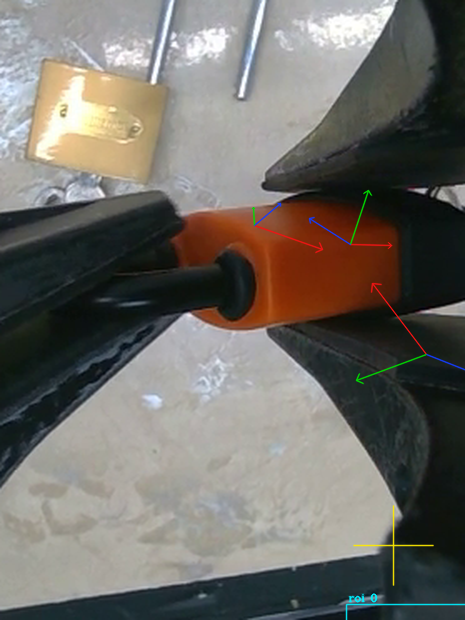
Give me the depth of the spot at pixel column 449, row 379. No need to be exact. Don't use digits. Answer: six centimetres
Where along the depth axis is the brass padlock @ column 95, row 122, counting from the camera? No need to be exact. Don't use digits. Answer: twenty-eight centimetres
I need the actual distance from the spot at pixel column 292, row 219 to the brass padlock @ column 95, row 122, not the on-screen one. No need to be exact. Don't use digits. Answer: twenty centimetres
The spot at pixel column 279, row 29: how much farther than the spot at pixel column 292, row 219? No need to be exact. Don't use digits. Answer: eighteen centimetres
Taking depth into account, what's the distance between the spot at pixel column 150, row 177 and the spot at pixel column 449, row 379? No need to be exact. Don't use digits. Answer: twenty-six centimetres
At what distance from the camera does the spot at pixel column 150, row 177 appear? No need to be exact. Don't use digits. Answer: thirty centimetres
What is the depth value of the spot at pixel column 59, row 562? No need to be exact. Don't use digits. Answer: thirty-six centimetres
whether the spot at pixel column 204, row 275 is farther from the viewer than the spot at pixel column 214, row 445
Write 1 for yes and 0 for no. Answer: 0
